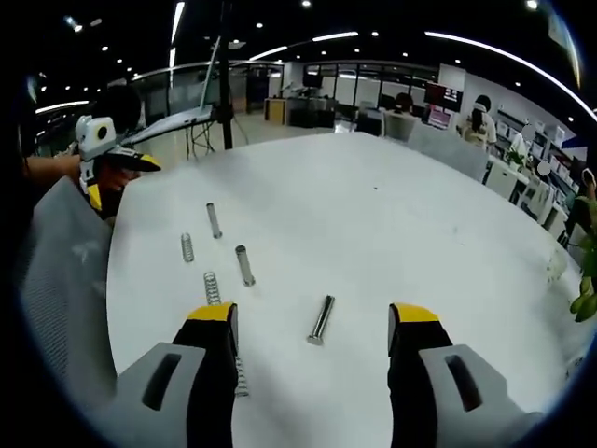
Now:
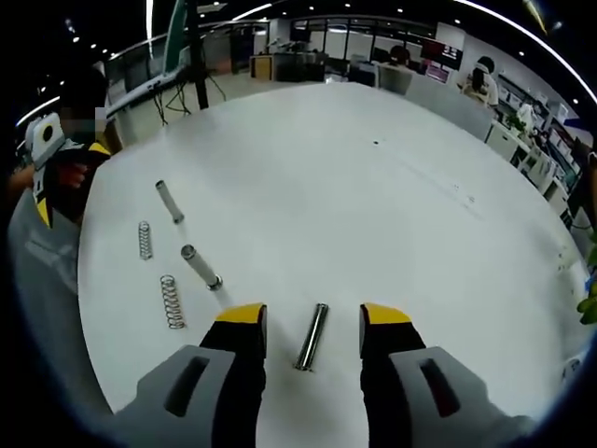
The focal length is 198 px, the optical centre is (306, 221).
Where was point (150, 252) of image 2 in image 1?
[192, 257]
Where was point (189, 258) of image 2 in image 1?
[240, 254]
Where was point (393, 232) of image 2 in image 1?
[385, 254]
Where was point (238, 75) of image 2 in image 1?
[252, 115]
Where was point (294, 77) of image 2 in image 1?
[305, 123]
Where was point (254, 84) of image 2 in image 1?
[269, 127]
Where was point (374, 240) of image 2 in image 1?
[370, 258]
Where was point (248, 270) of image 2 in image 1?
[276, 273]
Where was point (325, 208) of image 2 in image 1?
[334, 236]
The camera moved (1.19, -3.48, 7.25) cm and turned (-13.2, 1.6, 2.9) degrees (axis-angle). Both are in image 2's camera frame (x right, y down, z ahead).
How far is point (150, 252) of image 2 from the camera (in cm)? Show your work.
Match in image 1: (192, 257)
Lens distortion: too large to triangulate
Estimated depth ≈ 17.3 cm
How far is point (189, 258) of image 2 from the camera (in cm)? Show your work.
Match in image 1: (240, 254)
Lens distortion: too large to triangulate
Estimated depth ≈ 12.0 cm
